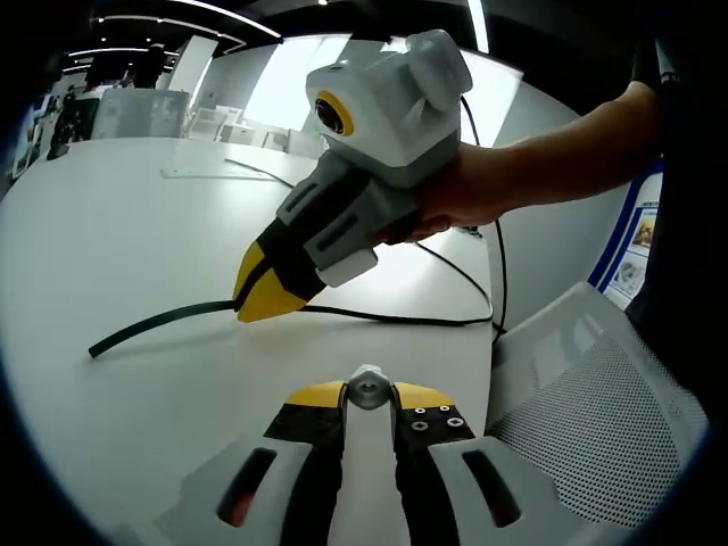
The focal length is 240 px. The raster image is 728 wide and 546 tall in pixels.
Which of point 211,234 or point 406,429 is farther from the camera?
point 211,234

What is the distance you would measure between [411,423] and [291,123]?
426.5 cm

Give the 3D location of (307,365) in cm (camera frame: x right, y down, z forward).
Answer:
(-4.2, 6.3, 15.7)

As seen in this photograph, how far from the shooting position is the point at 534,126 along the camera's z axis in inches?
63.51

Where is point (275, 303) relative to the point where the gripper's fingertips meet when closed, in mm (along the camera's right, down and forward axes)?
(-59, -42, 22)

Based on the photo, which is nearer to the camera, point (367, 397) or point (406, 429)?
point (406, 429)

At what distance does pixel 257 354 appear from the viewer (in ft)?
0.473

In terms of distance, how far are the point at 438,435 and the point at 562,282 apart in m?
2.518

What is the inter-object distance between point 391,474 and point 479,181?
18.8 cm

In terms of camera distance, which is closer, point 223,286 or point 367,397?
point 367,397

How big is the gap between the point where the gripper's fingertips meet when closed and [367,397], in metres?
0.006

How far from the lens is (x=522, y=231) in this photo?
1909 mm

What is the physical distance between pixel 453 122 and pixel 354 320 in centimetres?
18.2

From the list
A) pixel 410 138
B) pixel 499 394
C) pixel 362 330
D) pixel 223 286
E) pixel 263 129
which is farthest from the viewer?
pixel 263 129

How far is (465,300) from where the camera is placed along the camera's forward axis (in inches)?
15.62

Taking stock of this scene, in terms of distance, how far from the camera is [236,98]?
372.6 centimetres

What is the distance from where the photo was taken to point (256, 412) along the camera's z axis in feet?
0.360

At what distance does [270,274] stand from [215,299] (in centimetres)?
7.1

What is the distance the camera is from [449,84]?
0.257ft

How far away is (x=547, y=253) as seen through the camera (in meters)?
1.819

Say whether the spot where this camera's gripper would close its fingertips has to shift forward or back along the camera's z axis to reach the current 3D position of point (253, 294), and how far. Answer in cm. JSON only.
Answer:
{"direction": "forward", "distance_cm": 2.2}

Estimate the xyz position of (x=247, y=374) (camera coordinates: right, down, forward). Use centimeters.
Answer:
(-7.5, 6.2, 12.7)

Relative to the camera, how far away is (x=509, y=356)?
29.2 cm

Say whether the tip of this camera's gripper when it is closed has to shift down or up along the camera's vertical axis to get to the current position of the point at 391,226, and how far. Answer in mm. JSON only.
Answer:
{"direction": "up", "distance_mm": 86}

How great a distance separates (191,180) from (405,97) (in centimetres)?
43.7

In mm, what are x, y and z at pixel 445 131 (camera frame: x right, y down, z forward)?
(40, -75, 104)

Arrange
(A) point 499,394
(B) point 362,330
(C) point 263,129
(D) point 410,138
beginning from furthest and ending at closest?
(C) point 263,129 → (A) point 499,394 → (B) point 362,330 → (D) point 410,138
